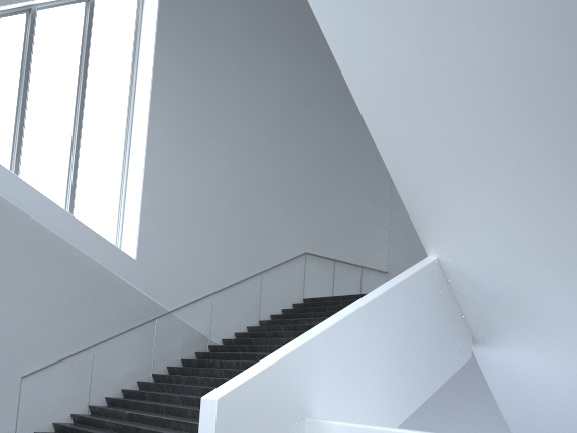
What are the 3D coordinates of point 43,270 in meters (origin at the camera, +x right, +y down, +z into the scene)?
(-4.38, 0.96, 15.67)

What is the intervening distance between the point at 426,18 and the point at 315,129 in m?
11.6

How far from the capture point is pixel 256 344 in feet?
58.6

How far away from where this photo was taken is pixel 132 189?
1778 centimetres

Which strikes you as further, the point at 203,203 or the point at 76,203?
the point at 203,203

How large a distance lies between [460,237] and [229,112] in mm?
7667

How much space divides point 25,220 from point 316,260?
8206 millimetres

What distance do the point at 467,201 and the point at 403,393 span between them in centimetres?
300

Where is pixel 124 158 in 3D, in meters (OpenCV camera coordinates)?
(-3.34, -1.18, 18.03)

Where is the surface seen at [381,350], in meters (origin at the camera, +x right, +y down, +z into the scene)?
(1.31, 1.92, 12.81)

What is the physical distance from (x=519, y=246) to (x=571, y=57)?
3.88 meters

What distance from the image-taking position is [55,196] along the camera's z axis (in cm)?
1672

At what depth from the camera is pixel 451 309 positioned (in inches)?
593

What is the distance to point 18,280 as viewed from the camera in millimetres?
15248

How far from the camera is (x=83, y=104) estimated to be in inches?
680

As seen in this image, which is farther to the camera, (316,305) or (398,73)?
(316,305)

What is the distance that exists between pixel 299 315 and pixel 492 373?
4524mm

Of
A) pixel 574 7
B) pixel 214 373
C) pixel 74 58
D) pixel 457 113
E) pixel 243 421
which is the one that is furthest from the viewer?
pixel 74 58

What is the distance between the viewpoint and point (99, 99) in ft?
58.1

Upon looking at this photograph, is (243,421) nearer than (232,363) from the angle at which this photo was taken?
Yes

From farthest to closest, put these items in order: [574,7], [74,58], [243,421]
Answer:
[74,58]
[243,421]
[574,7]

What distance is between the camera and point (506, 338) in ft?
49.1

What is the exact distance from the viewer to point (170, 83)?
18.4 metres
